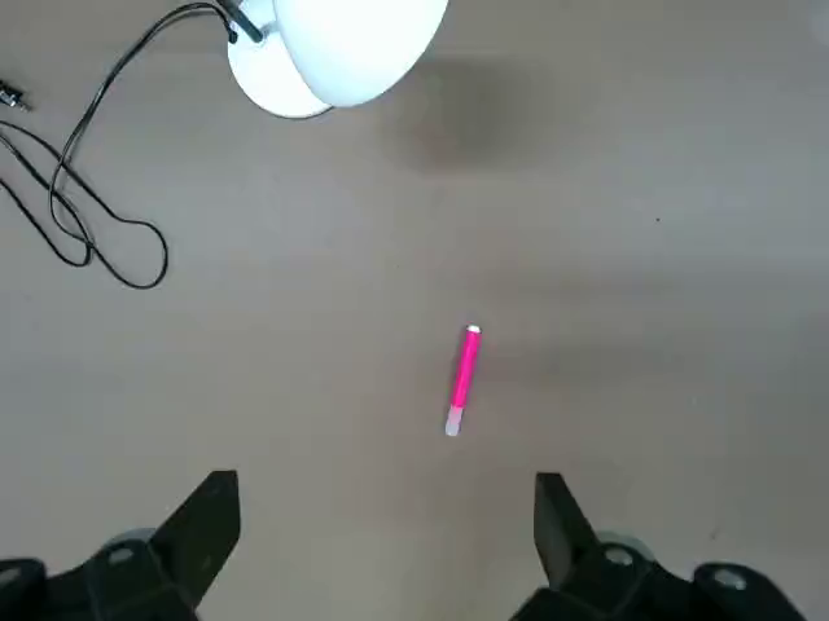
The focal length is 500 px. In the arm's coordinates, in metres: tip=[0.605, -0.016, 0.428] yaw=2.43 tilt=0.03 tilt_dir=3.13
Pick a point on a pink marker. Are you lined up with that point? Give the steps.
Pink marker: at (473, 333)
Spot straight below the gripper: (408, 321)
Error right in the image ≈ 0.074 m
Error up in the image ≈ -0.014 m
Image right, in the arm's axes = (cos(yaw), sin(yaw)) = (cos(2.43), sin(2.43)) = (-0.757, 0.653)
Image up, in the arm's axes = (-sin(yaw), cos(yaw)) = (-0.653, -0.757)
Move = error right × image right + error up × image up = 0.074 × (-0.757, 0.653) + (-0.014) × (-0.653, -0.757) = (-0.047, 0.059) m
New position = tip + move = (0.605, -0.016) + (-0.047, 0.059) = (0.558, 0.043) m
Length of the move = √((-0.047)² + 0.059²) = 0.075 m
Lined up (within 0.02 m)? 0.075 ≥ 0.02, so no
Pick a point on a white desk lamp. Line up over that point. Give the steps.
White desk lamp: at (312, 57)
Spot straight below the gripper: (408, 321)
Error right in the image ≈ -0.049 m
Error up in the image ≈ 0.184 m
Image right, in the arm's axes = (cos(yaw), sin(yaw)) = (cos(2.43), sin(2.43)) = (-0.757, 0.653)
Image up, in the arm's axes = (-sin(yaw), cos(yaw)) = (-0.653, -0.757)
Move = error right × image right + error up × image up = -0.049 × (-0.757, 0.653) + 0.184 × (-0.653, -0.757) = (-0.083, -0.171) m
New position = tip + move = (0.605, -0.016) + (-0.083, -0.171) = (0.522, -0.187) m
Length of the move = √((-0.083)² + (-0.171)²) = 0.190 m
Lined up before moving (within 0.02 m)? 0.190 ≥ 0.02, so no
